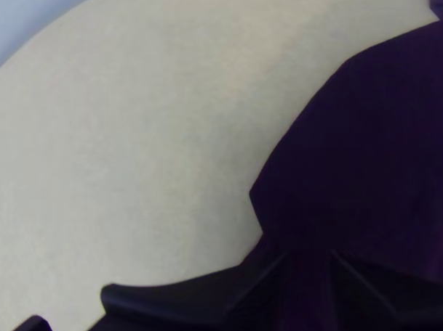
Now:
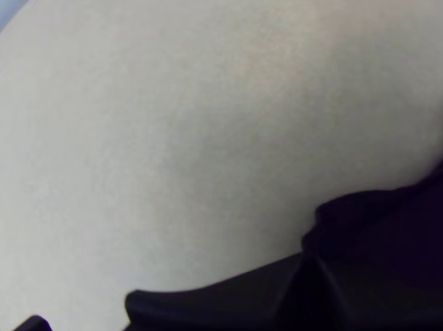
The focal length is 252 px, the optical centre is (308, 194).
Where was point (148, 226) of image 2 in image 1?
[207, 205]
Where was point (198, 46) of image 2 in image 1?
[247, 79]
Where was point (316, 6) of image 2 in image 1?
[327, 57]
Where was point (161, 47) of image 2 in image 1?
[218, 76]
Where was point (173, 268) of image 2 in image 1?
[225, 238]
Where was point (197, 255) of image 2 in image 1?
[246, 227]
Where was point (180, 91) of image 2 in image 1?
[235, 110]
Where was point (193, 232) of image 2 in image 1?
[244, 210]
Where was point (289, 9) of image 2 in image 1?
[309, 59]
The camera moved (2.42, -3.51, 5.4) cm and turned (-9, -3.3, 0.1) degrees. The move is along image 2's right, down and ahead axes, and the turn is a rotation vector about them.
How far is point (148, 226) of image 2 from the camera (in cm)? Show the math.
Same point in image 1: (207, 205)
Lens distortion: too large to triangulate
Depth ≈ 11.2 cm
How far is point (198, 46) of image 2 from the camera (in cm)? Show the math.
Same point in image 1: (247, 79)
Lens distortion: too large to triangulate
Depth ≈ 11.6 cm
